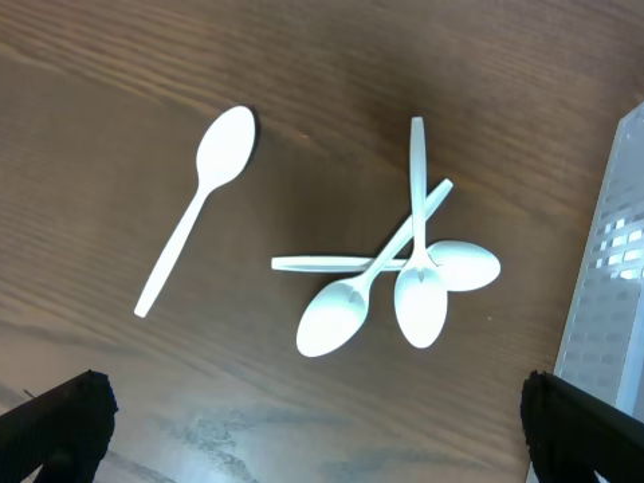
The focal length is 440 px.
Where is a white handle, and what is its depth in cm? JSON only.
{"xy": [165, 263], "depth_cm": 31.6}
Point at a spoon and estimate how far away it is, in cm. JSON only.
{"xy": [224, 149], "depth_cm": 32.3}
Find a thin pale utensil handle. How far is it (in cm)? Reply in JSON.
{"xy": [439, 193], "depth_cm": 33.0}
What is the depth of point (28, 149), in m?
0.329
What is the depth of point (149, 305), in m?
0.311
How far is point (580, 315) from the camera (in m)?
0.304
